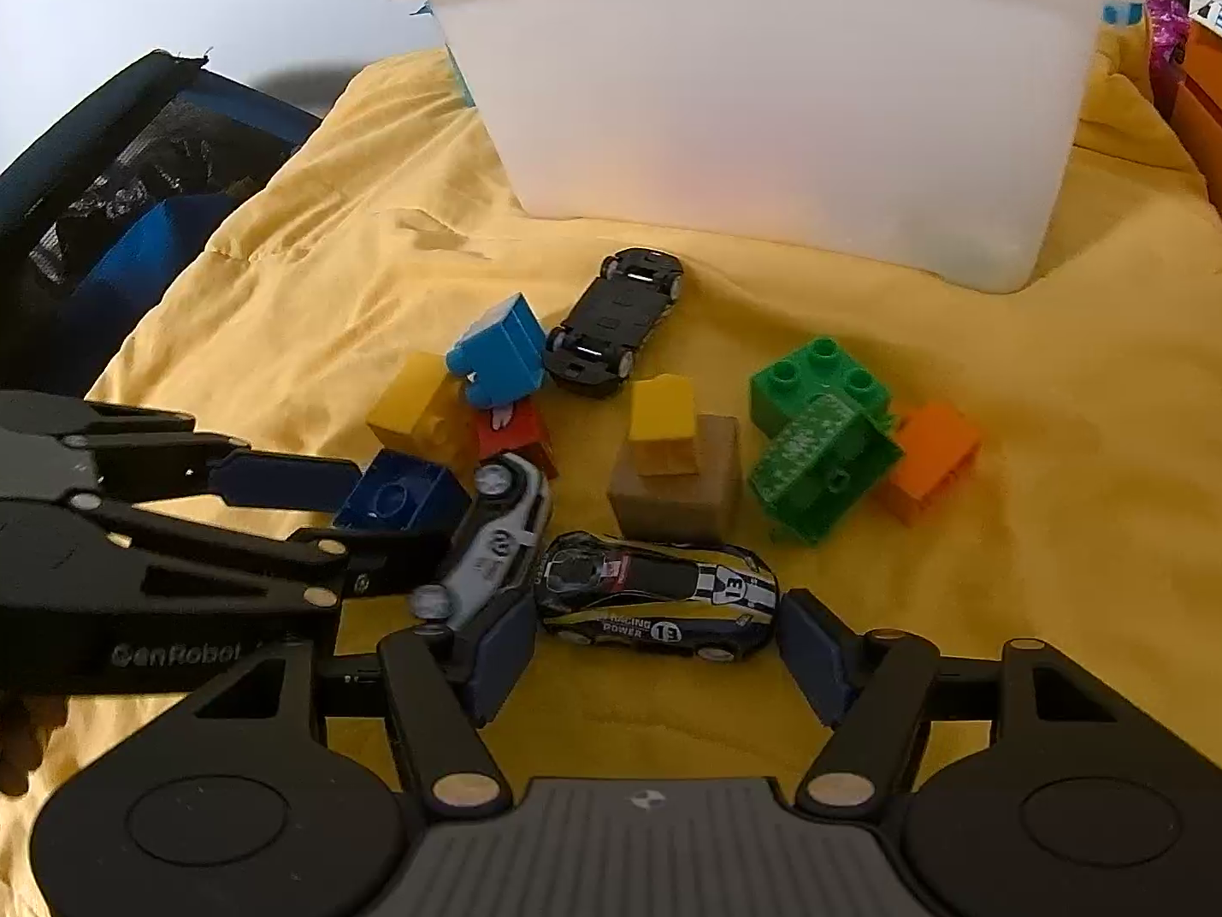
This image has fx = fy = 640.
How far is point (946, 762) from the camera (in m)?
0.12
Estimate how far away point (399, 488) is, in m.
0.19
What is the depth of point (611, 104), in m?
0.22
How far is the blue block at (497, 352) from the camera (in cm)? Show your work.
True size ~ 2.9 cm
Edges: (478, 319), (524, 397)
Size in pixels = sqrt((524 - 478)**2 + (397 - 319)**2) = 91 px
Distance from the camera = focal length * true size / size in pixels = 640 * 2.9 / 91 = 20.4 cm
